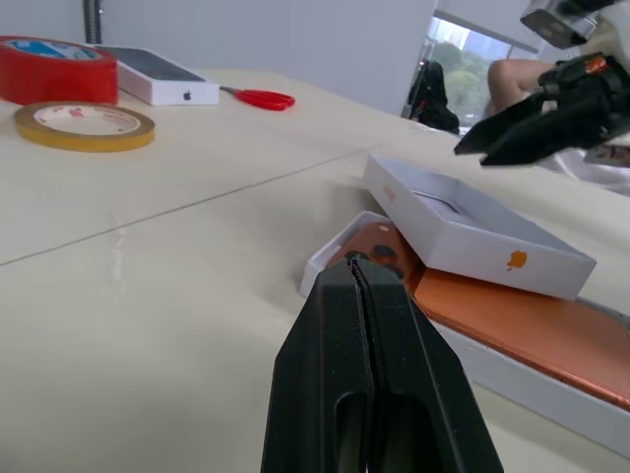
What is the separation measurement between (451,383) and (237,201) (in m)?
0.24

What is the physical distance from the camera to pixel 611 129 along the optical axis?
0.23 meters

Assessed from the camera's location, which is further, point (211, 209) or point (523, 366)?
point (211, 209)

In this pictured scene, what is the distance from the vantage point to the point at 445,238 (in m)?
0.20

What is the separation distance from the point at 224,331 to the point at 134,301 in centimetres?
4.4

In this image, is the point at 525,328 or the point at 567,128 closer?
the point at 525,328

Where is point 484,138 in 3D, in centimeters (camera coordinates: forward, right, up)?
(30.6, 13.2, 7.8)

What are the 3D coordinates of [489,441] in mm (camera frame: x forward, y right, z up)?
(54, 24, -29)

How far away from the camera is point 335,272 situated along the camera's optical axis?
0.269 ft

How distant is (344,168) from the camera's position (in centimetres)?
39.7

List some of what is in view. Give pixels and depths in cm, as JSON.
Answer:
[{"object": "lid", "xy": [473, 232], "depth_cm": 19.7}]

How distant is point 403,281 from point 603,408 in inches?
3.83

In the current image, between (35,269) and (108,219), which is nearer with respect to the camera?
(35,269)

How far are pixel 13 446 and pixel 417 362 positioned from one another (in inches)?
4.96

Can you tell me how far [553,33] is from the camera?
0.26 m

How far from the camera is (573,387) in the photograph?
16.8 cm

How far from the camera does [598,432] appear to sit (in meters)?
0.16

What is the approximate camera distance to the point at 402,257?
0.720 ft
